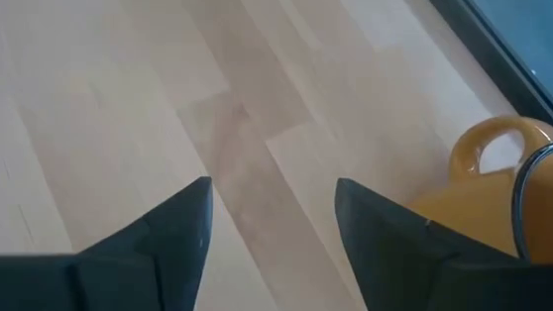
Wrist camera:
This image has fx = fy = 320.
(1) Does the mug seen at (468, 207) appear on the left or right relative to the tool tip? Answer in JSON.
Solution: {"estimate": "right"}
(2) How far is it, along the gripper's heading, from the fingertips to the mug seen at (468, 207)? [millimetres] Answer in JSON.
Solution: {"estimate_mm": 72}
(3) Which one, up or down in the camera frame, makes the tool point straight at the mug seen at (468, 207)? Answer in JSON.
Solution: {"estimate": "down"}
